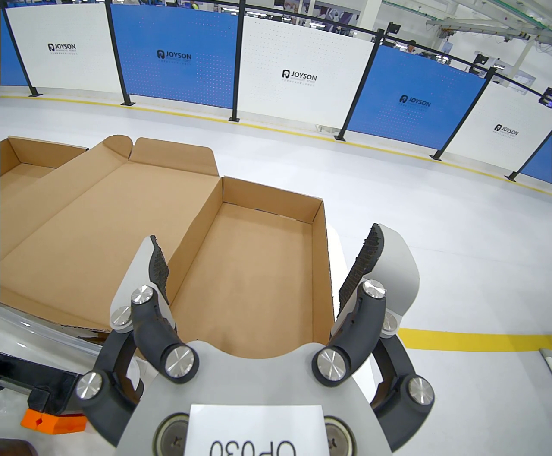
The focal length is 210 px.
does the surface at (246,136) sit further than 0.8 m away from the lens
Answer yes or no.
Yes
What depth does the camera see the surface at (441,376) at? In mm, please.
806 mm
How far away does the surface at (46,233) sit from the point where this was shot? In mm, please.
276 mm
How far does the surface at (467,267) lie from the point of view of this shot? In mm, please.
1244 mm
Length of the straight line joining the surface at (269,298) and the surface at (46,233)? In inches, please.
12.7 in
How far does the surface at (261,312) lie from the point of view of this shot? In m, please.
0.294 m
